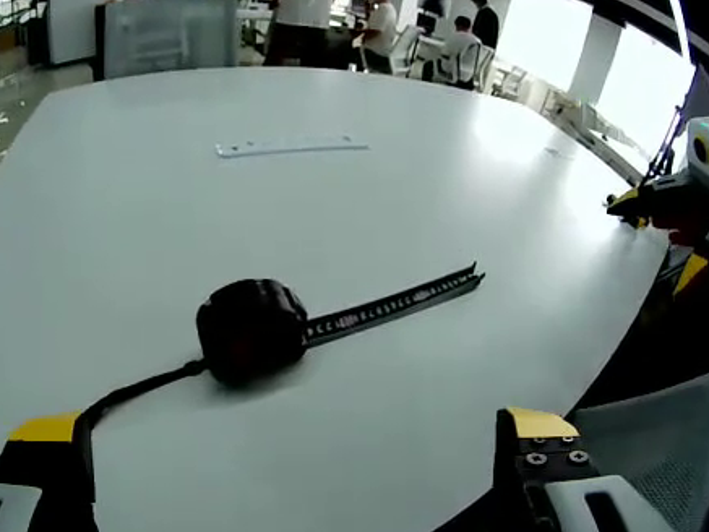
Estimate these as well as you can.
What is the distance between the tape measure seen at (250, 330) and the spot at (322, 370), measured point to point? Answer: I'd say 0.085m.
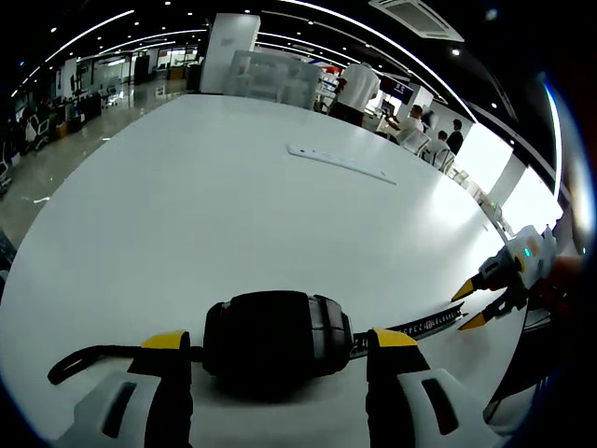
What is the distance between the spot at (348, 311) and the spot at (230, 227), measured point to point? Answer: I'd say 0.151m.
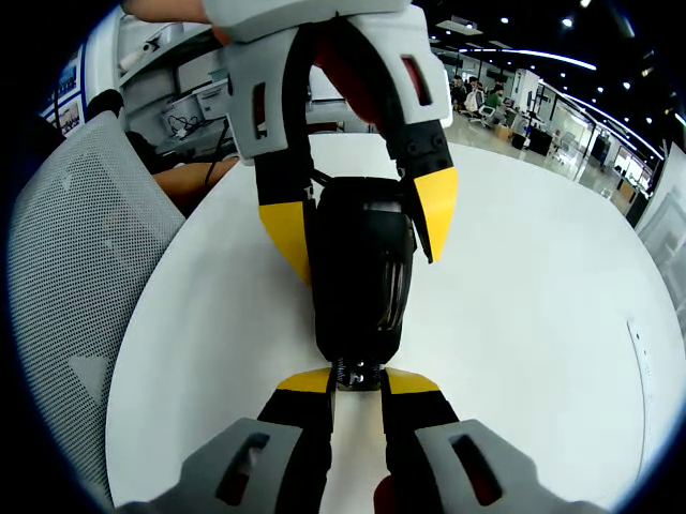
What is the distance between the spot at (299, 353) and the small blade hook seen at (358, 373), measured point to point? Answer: I'd say 0.042m.
